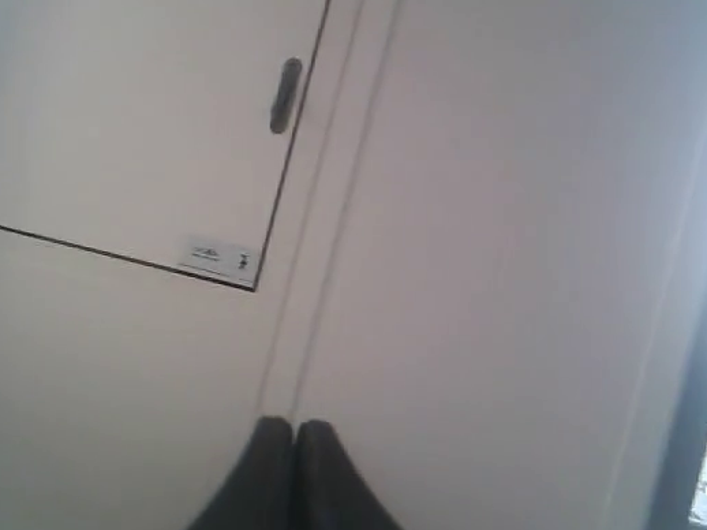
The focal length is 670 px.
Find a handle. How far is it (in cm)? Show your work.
Position in the image: (285, 96)
Endpoints: (275, 133), (296, 57)
Apparent span = sqrt((296 - 275)**2 + (133 - 57)**2) = 79 px
True span ~ 11.0 cm
Distance from the camera = focal length * true span / apparent span = 670 * 11.0 / 79 = 93.3 cm
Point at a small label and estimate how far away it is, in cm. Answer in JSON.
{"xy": [220, 257], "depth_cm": 102.3}
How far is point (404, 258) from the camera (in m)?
0.933
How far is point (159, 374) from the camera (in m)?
1.031
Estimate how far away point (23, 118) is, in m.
1.088
